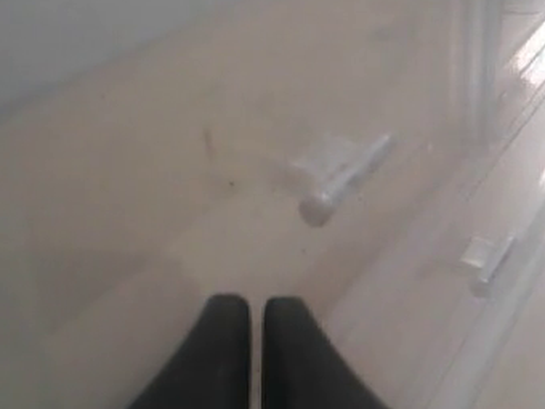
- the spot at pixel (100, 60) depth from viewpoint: 7.8 cm
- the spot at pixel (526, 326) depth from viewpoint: 40.5 cm
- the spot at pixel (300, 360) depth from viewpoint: 9.2 cm
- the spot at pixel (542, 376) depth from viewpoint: 37.4 cm
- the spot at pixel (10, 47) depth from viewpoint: 6.8 cm
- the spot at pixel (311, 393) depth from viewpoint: 8.4 cm
